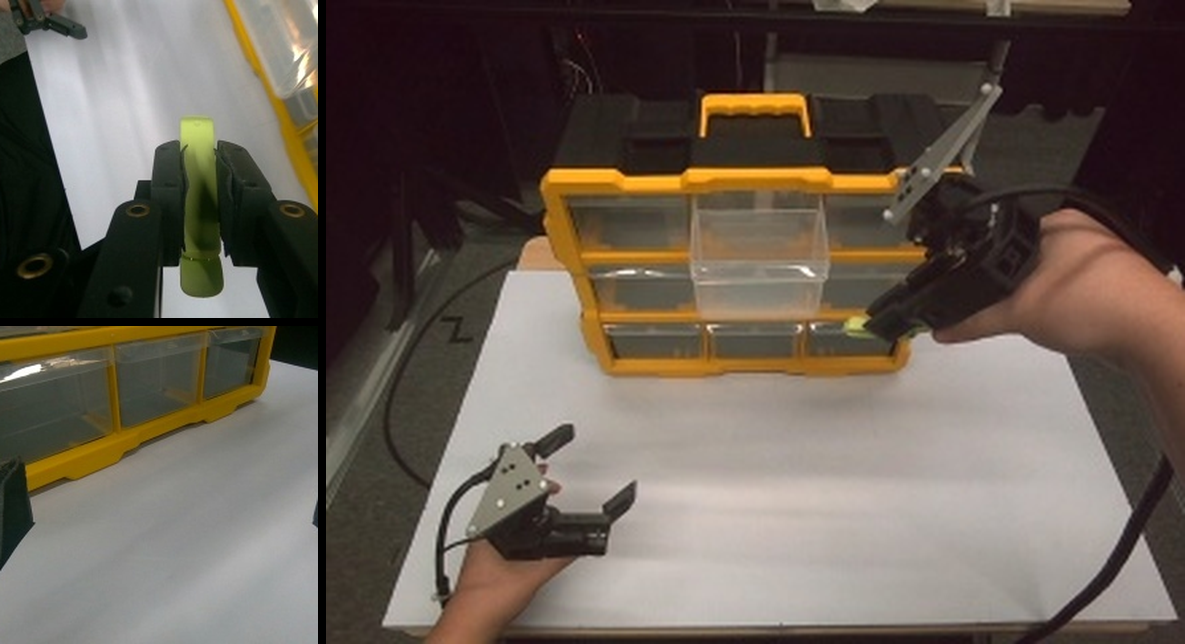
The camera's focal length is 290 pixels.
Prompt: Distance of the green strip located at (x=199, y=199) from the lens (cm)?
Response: 9.1 cm

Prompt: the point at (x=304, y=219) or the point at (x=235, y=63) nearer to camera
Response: The point at (x=304, y=219)

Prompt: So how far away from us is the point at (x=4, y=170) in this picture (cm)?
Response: 45.6 cm

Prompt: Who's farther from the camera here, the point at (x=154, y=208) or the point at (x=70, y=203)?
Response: The point at (x=70, y=203)

